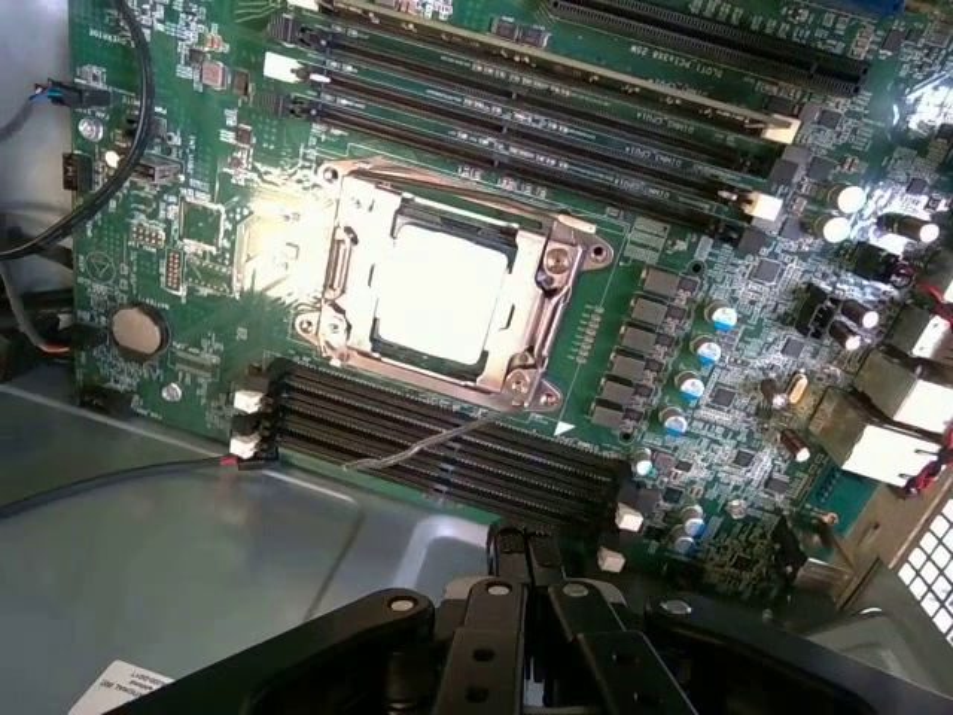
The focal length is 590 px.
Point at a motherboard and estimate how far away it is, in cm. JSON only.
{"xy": [630, 230], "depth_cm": 19.2}
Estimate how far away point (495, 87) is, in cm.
17.9
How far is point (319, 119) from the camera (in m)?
0.188
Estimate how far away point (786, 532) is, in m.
0.218
